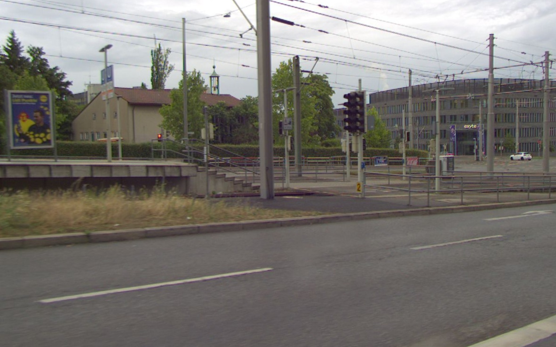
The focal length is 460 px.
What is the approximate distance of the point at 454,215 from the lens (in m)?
12.8

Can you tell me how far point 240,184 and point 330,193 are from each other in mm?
4087

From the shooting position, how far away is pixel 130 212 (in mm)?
9565

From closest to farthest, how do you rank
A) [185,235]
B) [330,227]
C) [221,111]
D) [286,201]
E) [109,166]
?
[185,235], [330,227], [286,201], [109,166], [221,111]

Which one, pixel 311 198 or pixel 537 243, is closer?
pixel 537 243

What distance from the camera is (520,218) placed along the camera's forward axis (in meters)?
12.6

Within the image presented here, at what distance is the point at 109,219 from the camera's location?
909 centimetres

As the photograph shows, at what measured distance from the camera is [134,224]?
8822 mm

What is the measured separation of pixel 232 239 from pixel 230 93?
197ft

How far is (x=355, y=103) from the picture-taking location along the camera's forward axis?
16130 millimetres

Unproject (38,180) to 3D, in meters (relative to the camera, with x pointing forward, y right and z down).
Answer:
(14.17, -7.46, 0.21)

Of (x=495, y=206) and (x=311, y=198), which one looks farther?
(x=495, y=206)

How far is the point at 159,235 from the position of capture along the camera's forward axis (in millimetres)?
8803

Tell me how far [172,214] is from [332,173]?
65.1 feet

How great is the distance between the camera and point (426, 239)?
29.3ft

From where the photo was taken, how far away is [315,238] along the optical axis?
344 inches

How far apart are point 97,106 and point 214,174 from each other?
41077 millimetres

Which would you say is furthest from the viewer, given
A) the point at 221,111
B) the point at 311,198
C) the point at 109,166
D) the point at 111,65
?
the point at 221,111

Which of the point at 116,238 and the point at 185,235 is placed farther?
the point at 185,235

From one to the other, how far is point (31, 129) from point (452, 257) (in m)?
13.9

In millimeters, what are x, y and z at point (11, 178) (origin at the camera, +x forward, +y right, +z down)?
(13757, -8048, 145)

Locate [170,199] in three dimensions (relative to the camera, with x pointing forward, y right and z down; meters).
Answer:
(10.31, -2.40, 0.56)

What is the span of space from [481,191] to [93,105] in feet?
154
